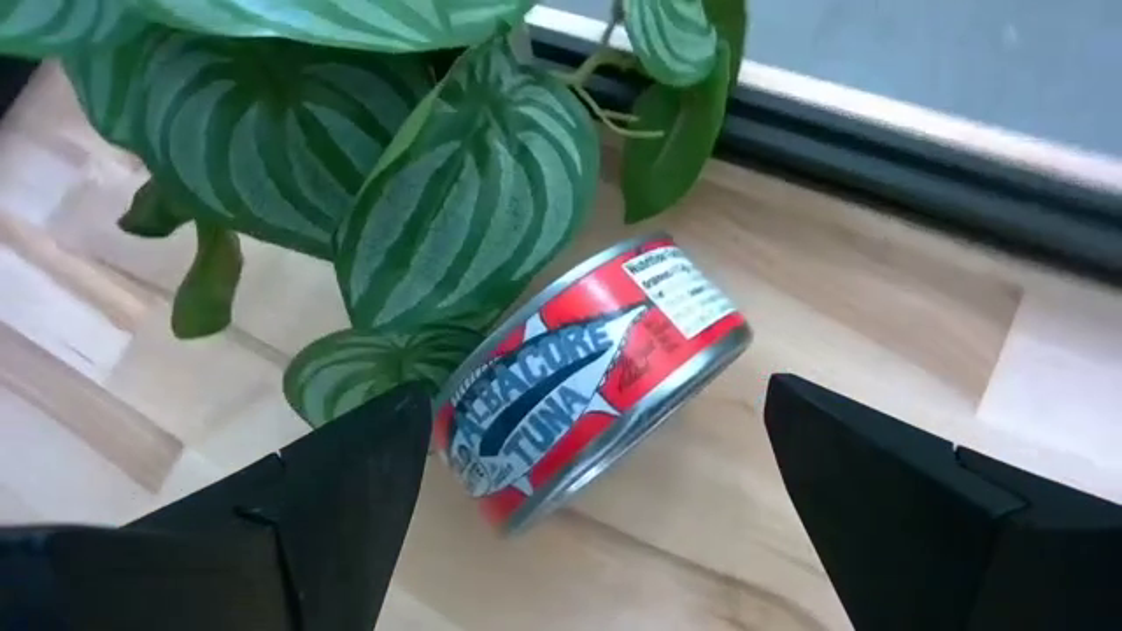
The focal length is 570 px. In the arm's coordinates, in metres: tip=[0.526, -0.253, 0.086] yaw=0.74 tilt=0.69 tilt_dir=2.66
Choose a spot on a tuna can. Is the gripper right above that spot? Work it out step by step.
Tuna can: pixel (596, 381)
Where the gripper would land: (617, 415)
Gap right in the image ≈ -0.004 m
Gap up in the image ≈ 0.008 m
Image right, in the arm's axes = (cos(yaw), sin(yaw)) = (cos(0.74), sin(0.74)) = (0.738, 0.674)
Image up, in the arm's axes = (-sin(yaw), cos(yaw)) = (-0.674, 0.738)
Move = gap right × image right + gap up × image up = -0.004 × (0.738, 0.674) + 0.008 × (-0.674, 0.738) = (-0.008, 0.003) m
Target = tip + move = (0.526, -0.253) + (-0.008, 0.003) = (0.518, -0.250) m
Length of the move = √((-0.008)² + 0.003²) = 0.009 m
Lined up (within 0.02 m)? 0.009 < 0.02, so yes
